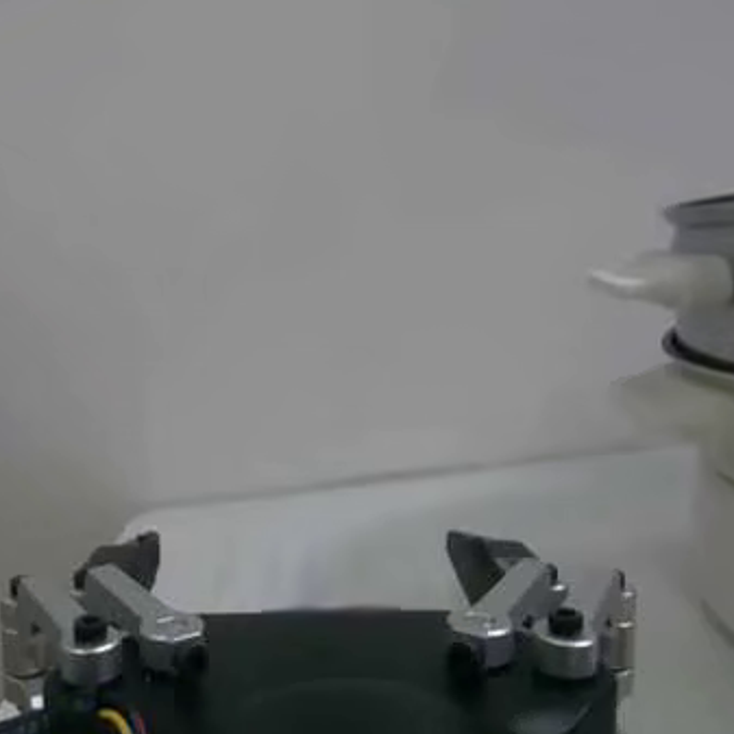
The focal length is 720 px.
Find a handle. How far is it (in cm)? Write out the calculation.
Location: (676, 404)
Edges: (674, 431), (698, 382)
Apparent span = √((698 - 674)² + (431 - 382)²) = 55 px
Real span ≈ 2.6 cm
Distance = focal length · real span / apparent span = 720 · 2.6 / 55 = 34.0 cm
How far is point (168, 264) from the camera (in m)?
0.665
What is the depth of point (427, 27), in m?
0.608
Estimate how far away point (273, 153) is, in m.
0.638
